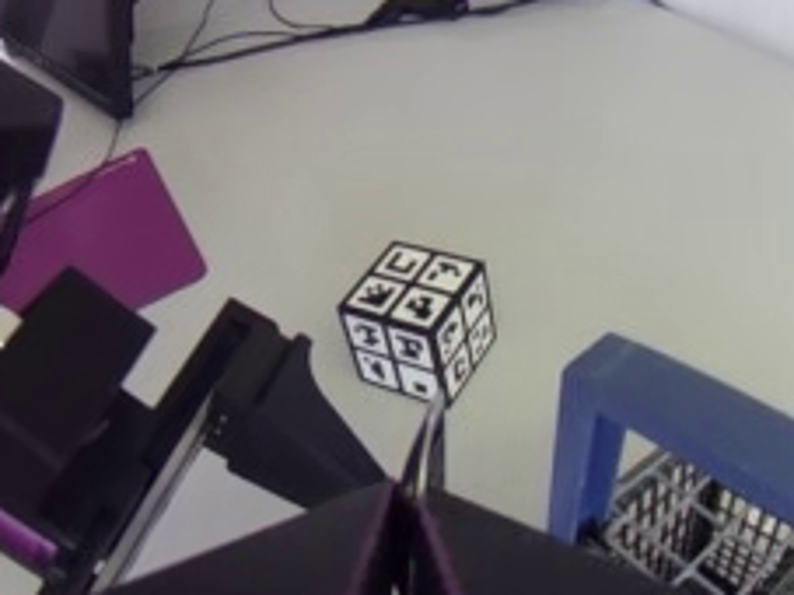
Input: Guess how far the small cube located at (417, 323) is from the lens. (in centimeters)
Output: Somewhere near 40.6 cm.
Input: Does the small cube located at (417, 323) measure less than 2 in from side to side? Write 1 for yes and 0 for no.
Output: 0
